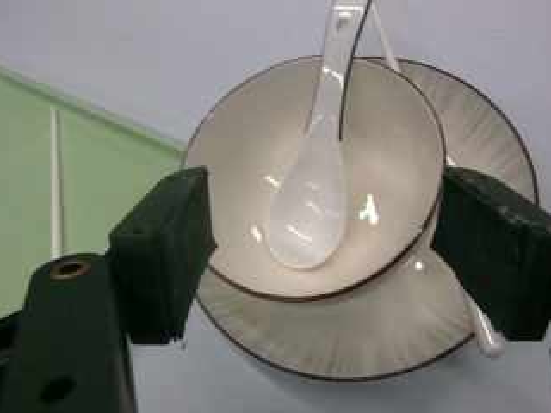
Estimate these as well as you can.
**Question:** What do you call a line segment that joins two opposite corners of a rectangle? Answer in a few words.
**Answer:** A diagonal

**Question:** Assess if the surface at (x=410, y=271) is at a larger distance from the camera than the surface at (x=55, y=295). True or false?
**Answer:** true

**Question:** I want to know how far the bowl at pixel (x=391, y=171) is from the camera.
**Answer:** 18.5 cm

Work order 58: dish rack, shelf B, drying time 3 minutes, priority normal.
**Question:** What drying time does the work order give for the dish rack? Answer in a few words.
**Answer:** 3 minutes

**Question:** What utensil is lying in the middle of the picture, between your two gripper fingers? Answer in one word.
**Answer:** Spoon

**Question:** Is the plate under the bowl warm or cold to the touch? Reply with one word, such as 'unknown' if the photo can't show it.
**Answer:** Unknown

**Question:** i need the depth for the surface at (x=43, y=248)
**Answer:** 27.9 cm

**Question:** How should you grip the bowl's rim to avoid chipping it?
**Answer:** Gently, with light, even pressure

